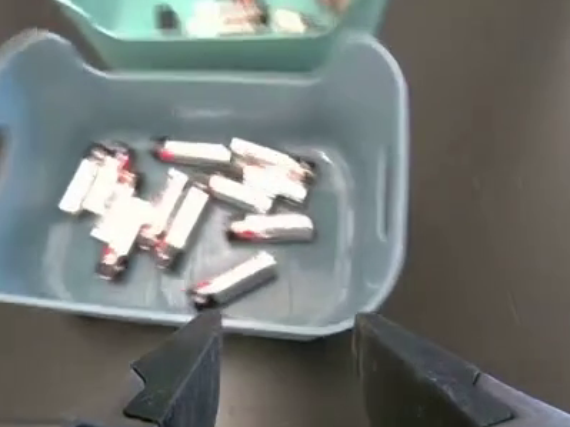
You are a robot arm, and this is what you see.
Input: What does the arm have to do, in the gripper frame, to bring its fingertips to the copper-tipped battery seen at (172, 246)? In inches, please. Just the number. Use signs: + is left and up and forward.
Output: 2.1, -1.2, 6.2
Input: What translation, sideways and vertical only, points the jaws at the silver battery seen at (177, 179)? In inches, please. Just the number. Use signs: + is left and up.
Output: 2.1, 0.1
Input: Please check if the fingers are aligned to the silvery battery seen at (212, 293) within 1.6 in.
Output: No
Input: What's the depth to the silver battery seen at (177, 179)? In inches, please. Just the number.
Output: 11.2
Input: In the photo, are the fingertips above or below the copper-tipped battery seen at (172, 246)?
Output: Below
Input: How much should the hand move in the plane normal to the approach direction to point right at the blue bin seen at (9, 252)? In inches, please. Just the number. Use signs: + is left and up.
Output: 5.7, -1.2
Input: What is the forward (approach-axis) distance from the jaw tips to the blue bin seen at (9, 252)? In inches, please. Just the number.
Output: 5.9
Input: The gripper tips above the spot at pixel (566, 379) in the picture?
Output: Yes
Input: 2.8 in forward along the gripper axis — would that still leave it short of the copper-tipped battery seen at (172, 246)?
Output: Yes
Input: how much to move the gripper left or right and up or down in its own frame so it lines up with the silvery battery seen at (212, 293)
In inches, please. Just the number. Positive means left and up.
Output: 1.2, -2.2
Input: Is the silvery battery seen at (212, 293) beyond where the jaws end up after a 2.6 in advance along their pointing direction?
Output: Yes
